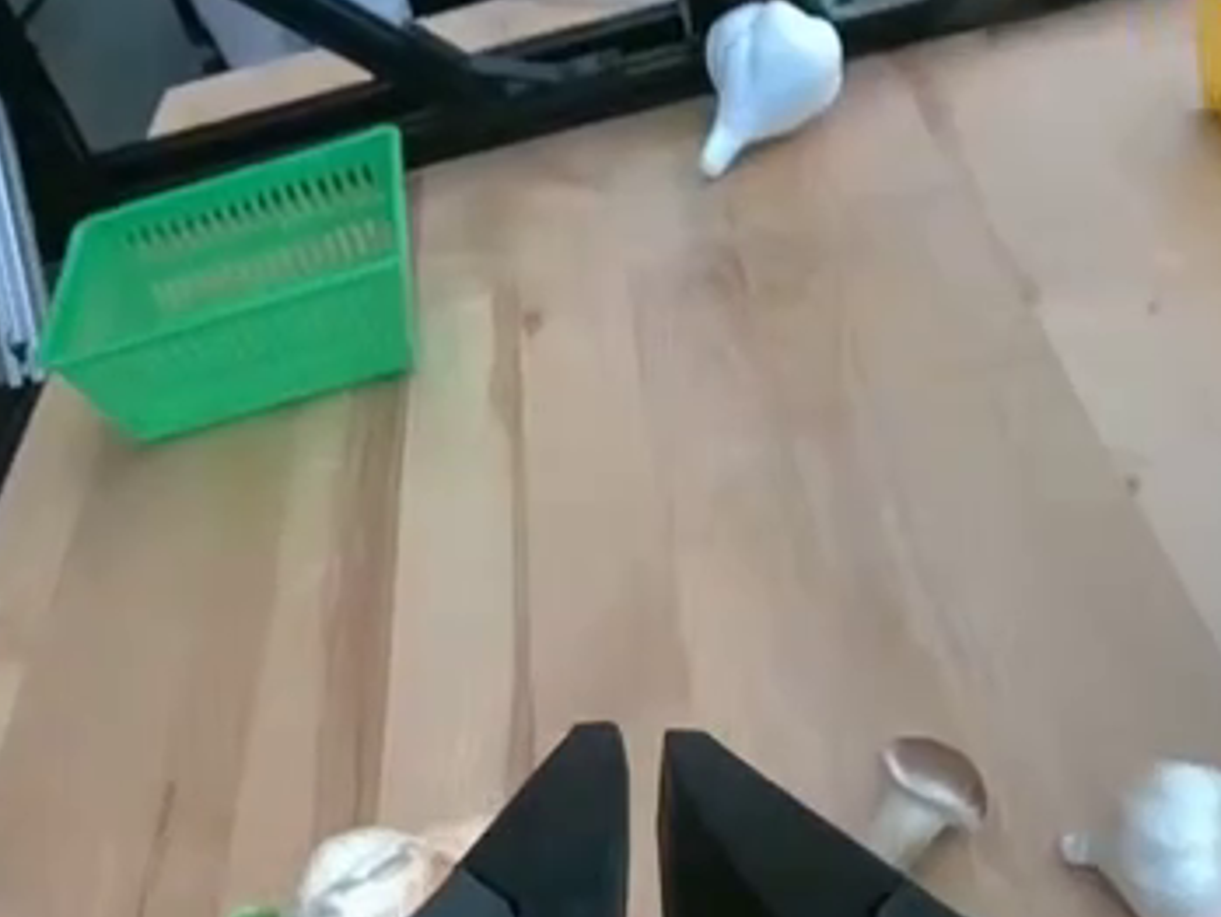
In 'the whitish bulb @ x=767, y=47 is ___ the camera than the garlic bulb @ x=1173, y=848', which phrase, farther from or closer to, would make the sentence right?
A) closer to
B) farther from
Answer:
B
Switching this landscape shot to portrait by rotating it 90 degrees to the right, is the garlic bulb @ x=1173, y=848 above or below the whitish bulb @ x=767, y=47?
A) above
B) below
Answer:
B
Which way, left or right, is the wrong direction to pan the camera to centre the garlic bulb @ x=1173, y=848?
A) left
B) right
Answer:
A
